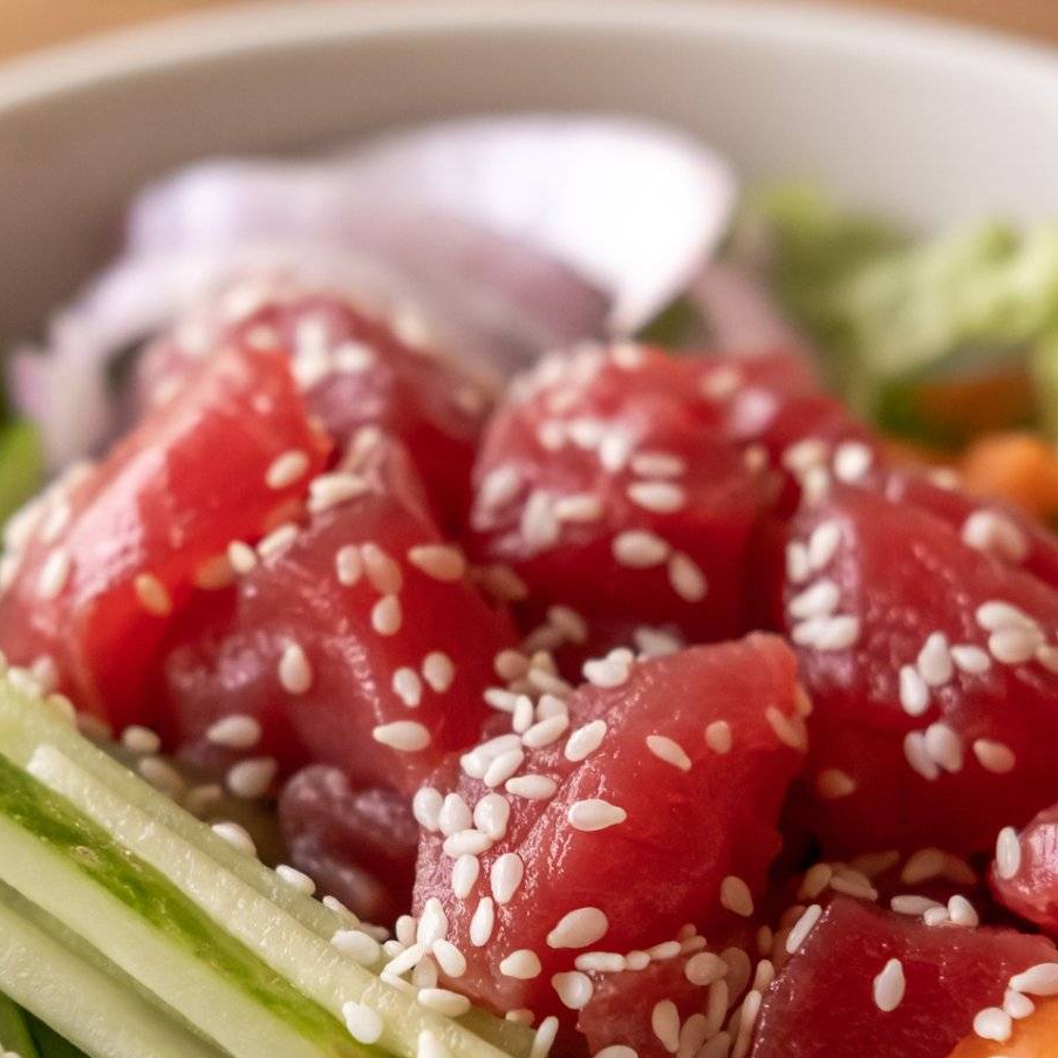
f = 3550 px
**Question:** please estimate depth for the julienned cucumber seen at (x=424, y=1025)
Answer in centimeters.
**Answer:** 20.4 cm

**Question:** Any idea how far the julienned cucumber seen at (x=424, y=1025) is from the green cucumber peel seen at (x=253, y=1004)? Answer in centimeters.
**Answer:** 1.0 cm

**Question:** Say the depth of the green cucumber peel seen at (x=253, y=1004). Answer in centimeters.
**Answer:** 20.5 cm

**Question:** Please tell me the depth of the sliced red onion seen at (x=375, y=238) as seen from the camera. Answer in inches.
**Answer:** 11.2 in

